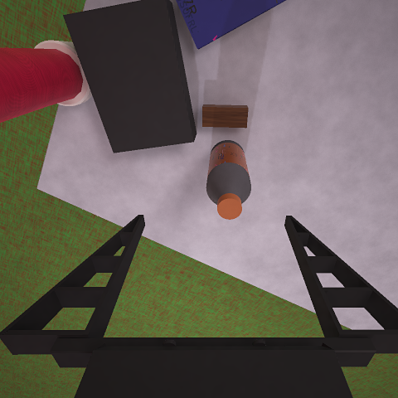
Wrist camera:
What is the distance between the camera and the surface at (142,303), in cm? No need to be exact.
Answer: 182
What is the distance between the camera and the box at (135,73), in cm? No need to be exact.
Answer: 35
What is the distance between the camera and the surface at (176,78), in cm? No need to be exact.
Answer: 35
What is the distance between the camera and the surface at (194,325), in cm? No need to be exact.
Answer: 191
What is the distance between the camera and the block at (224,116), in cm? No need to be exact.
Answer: 40
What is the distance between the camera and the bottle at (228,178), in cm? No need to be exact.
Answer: 32
